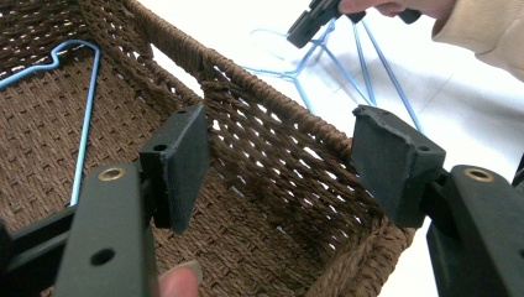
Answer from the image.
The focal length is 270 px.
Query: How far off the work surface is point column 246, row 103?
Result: It's 9.5cm up.
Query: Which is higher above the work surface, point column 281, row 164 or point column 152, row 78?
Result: Point column 281, row 164 is higher.
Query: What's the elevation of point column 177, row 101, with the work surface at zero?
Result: It's 5.1cm up.
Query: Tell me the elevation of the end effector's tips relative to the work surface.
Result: I'd estimate 13.2cm.
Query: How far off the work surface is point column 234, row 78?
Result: Its height is 10.8cm.
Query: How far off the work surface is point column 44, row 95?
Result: Its height is 0.0cm.
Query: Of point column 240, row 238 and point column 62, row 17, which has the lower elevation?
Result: It's point column 240, row 238.
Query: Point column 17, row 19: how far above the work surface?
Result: Its height is 5.5cm.
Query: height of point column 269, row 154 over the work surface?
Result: It's 7.3cm up.
